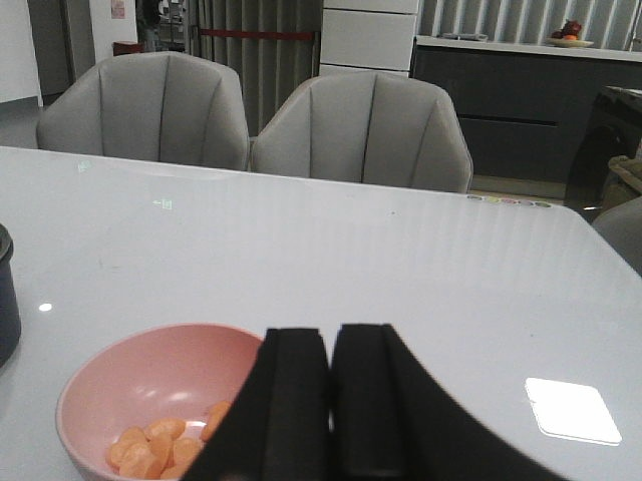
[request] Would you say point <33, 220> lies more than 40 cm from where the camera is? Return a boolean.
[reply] True
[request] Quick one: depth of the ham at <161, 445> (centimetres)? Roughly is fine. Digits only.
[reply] 31
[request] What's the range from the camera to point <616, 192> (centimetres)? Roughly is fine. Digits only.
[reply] 155
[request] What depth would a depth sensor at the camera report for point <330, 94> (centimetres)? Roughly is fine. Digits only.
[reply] 115
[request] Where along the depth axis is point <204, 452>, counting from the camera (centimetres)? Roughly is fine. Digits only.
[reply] 7
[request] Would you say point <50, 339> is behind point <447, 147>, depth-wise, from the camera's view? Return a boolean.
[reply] False
